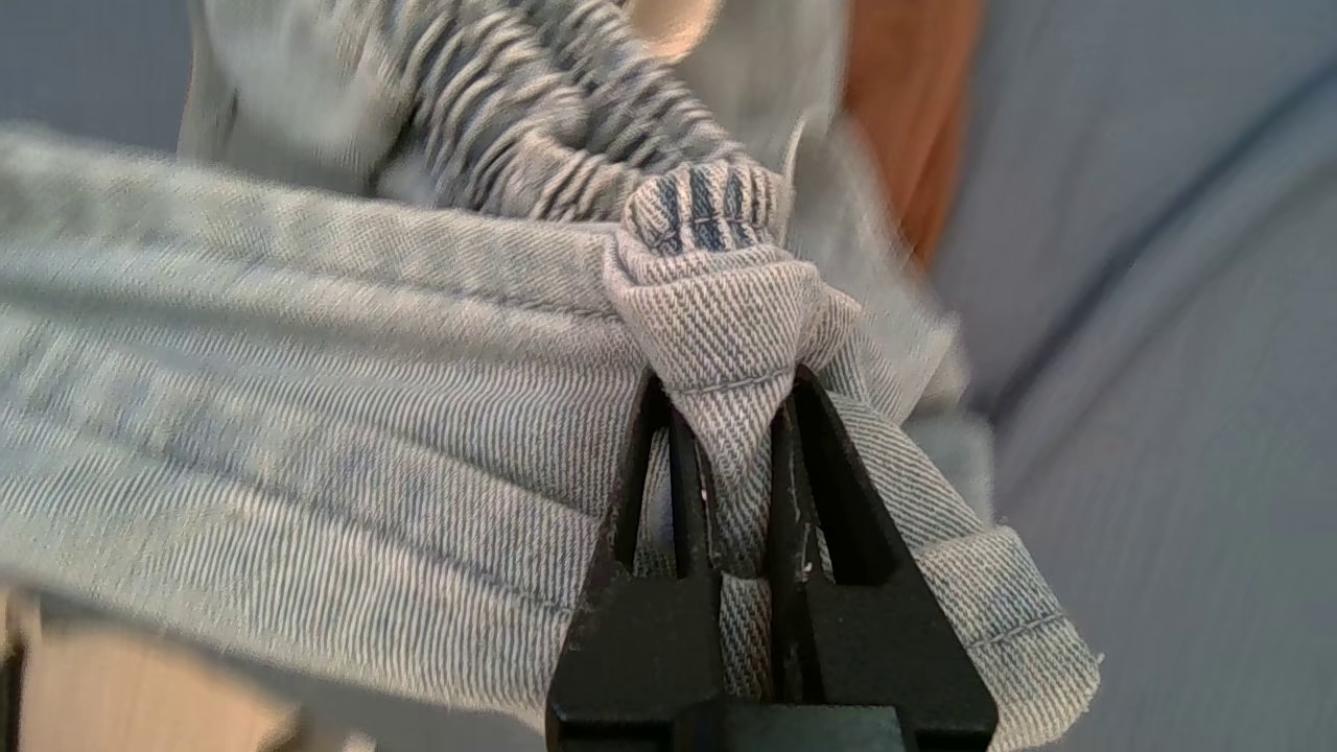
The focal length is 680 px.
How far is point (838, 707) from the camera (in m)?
0.068
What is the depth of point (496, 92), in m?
0.155
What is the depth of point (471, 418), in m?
0.127
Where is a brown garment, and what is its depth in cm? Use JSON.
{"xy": [912, 34], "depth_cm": 18.1}
